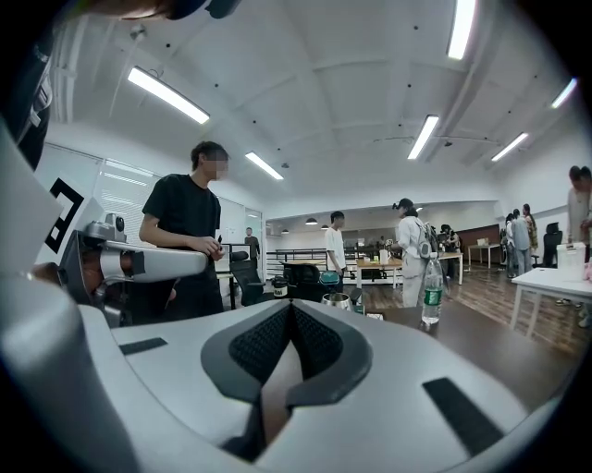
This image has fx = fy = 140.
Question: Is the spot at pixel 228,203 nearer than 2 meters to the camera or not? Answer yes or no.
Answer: no

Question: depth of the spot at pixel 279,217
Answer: ~4.60 meters

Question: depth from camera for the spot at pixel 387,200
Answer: ~3.38 meters

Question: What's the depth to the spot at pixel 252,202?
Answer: ~4.15 meters

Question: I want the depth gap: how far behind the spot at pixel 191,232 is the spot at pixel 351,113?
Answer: ~1.55 meters

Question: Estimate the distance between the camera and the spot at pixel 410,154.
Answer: ~2.06 meters

